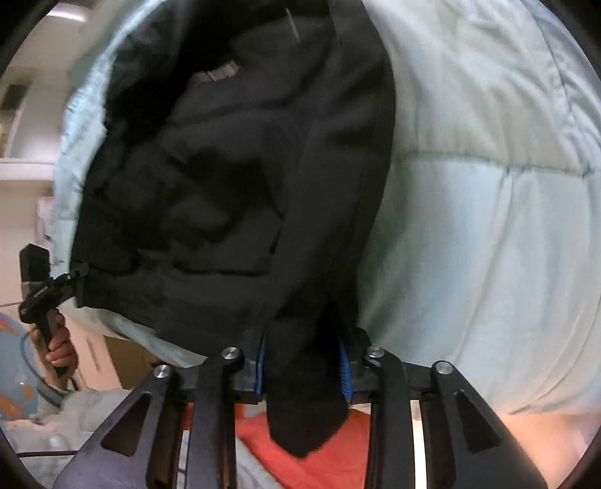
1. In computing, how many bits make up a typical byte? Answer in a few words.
Eight bits.
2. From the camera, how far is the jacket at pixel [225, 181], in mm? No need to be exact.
153 mm
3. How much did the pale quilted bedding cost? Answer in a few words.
Can't tell from the photo.
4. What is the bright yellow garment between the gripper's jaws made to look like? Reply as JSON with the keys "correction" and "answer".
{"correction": "The garment between the jaws is black, not bright yellow.", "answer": "It looks like a piece of dark clothing, with part of it hanging between the jaws."}
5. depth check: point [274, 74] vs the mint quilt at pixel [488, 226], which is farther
point [274, 74]
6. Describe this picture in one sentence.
A gripper's jaws are at a dark piece of clothing lying on pale quilted bedding, while a hand holding a black device shows at the left.
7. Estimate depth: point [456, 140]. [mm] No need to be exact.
110 mm
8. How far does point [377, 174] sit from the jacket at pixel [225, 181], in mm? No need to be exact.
109 mm
